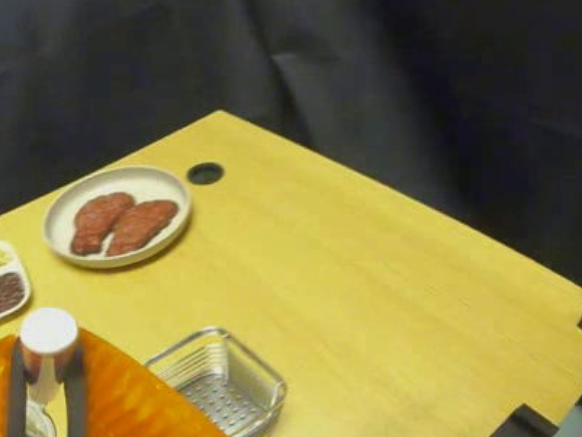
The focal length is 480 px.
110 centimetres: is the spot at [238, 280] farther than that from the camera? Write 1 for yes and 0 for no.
0
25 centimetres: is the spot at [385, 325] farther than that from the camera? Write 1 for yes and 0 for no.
1
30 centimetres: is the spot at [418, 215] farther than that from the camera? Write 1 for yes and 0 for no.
1
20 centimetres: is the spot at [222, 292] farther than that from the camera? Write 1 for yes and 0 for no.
1
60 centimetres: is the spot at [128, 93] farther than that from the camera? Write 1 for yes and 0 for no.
1
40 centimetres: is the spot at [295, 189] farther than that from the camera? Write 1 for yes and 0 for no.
1
